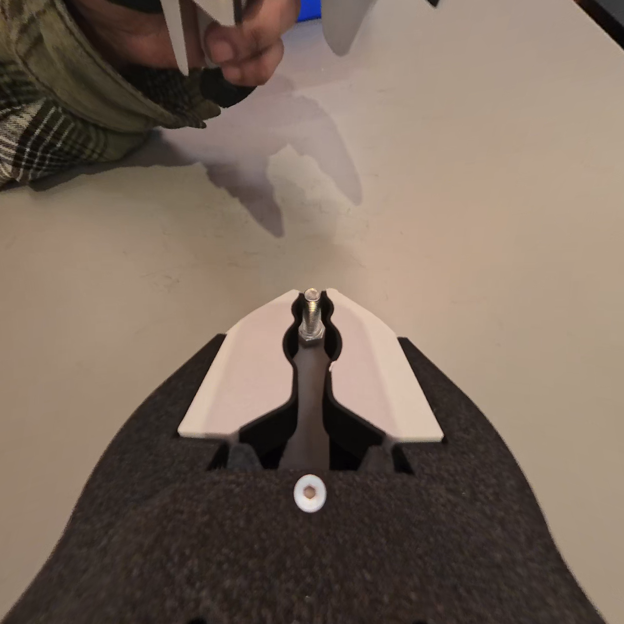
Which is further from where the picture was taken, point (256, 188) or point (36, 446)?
point (256, 188)

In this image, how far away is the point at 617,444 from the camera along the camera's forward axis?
0.437 feet

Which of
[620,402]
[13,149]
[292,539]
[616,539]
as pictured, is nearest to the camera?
[292,539]

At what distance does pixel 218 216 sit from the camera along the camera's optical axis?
0.20 m

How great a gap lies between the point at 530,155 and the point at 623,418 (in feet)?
0.63

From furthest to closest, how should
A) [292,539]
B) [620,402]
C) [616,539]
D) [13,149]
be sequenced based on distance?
[13,149], [620,402], [616,539], [292,539]

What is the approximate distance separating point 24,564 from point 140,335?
0.12 meters

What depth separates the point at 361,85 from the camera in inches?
9.78

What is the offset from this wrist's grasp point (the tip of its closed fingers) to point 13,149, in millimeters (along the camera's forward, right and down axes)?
(51, -222, -111)

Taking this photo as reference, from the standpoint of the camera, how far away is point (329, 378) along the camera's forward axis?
0.08 m

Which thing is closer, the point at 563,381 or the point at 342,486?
the point at 342,486

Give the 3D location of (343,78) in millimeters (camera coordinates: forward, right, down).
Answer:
(254, 30, -227)

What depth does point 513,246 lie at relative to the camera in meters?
0.18

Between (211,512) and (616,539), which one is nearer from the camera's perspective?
(211,512)

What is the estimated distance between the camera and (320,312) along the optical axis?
0.14 m

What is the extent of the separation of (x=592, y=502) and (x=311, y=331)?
6.25 inches

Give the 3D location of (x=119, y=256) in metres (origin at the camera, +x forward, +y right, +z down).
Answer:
(0.196, -0.144, -0.041)

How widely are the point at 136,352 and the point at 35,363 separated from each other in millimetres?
68

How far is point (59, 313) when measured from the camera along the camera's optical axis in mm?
182

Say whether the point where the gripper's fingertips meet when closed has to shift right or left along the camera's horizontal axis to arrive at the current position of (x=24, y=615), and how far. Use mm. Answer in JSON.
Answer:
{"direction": "left", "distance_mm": 42}

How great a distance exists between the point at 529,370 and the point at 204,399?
0.563 ft

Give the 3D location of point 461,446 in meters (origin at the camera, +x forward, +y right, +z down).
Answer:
(0.061, 0.035, 0.032)

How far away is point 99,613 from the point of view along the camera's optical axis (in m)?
0.04

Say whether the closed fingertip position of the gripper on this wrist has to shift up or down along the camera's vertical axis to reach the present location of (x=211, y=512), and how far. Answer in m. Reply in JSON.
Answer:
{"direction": "down", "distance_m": 0.045}

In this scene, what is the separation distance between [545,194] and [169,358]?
0.29 meters

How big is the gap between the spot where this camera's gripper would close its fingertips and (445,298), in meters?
0.09

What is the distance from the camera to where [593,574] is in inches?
4.57
